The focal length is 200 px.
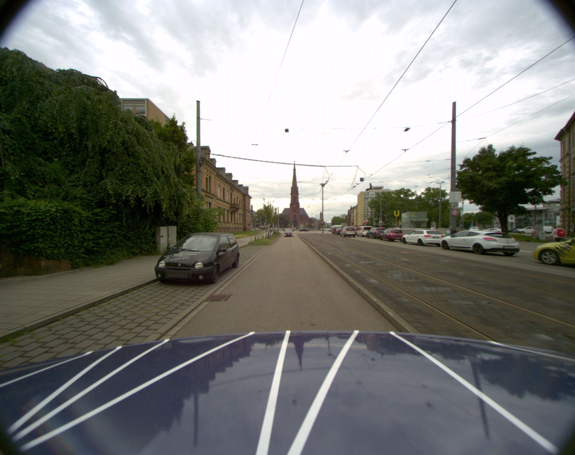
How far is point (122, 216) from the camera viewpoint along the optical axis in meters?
7.93

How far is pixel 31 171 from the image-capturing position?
22.0 feet

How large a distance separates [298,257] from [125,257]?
7.93 meters

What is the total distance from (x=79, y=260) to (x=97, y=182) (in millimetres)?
2942

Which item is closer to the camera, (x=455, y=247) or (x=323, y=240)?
(x=455, y=247)

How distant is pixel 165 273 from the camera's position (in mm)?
5220

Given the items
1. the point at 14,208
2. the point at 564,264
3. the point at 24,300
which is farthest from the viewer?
the point at 564,264

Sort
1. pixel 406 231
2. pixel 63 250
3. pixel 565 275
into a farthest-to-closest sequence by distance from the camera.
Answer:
pixel 406 231
pixel 565 275
pixel 63 250

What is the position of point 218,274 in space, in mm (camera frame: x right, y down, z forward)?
(-2098, 1318, 6032)

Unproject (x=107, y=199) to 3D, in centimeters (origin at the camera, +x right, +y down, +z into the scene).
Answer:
(-660, -109, 736)

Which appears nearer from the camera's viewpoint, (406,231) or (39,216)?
(39,216)

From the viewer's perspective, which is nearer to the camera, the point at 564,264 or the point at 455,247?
the point at 564,264

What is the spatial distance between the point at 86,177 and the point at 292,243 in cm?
1640

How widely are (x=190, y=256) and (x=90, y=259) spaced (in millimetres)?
4347

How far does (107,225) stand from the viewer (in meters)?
7.71

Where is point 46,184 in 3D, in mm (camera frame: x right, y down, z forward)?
(-8080, -1522, 6745)

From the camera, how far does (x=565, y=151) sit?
96.3 feet

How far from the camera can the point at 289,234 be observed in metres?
36.9

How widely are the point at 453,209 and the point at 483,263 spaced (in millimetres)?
11823

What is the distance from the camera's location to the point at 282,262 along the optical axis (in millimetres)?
9826

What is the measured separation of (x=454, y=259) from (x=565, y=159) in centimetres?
3987

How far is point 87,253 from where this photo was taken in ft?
22.3

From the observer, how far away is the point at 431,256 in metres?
10.6
